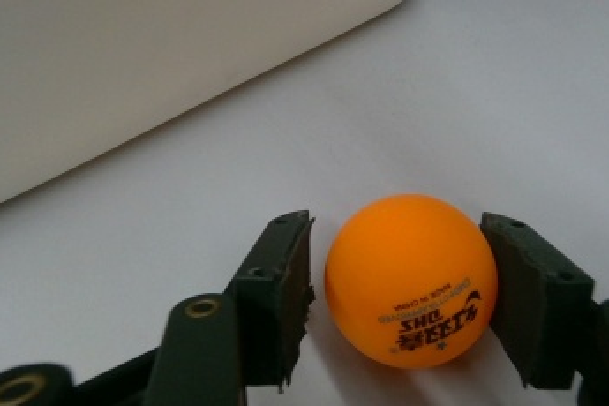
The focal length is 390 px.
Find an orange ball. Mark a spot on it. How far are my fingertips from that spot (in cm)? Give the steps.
Where the fingertips would meet: pixel (386, 234), depth ≈ 11.2 cm
Orange ball: pixel (410, 263), depth ≈ 6.4 cm
Forward = object depth - fingertip depth = 6.4 - 11.2 = -4.8 cm
Right of the fingertips ≈ 0.0 cm
Down from the fingertips ≈ 0.2 cm
Straight-line distance = √(forward² + right² + down²) = √((-4.8)² + 0.0² + 0.2²) = 4.8 cm
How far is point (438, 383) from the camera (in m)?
0.098
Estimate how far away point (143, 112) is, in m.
0.130
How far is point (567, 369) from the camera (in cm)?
7.0
